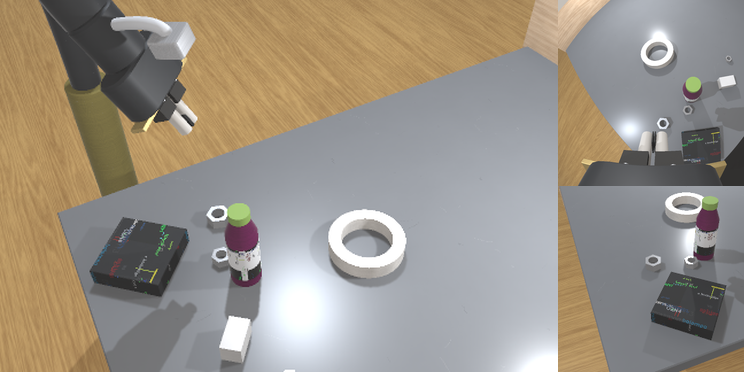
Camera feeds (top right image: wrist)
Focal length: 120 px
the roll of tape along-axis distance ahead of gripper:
0.304 metres
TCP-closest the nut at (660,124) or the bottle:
the bottle
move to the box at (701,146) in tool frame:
0.118 metres right, then 0.126 metres down, then 0.118 metres forward
